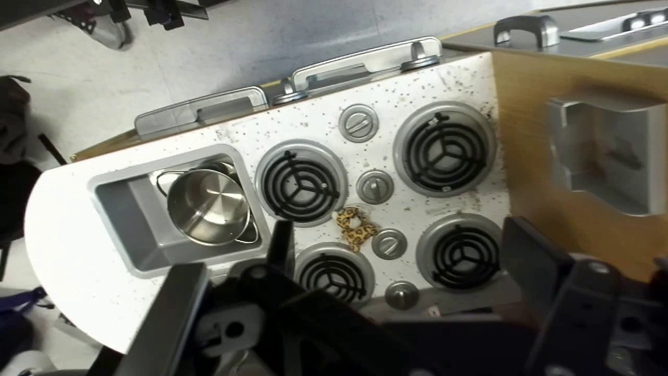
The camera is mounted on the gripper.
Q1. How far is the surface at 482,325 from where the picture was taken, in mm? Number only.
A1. 97

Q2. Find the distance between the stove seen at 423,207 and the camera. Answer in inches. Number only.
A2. 21.9

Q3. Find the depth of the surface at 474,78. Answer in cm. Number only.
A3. 46.1

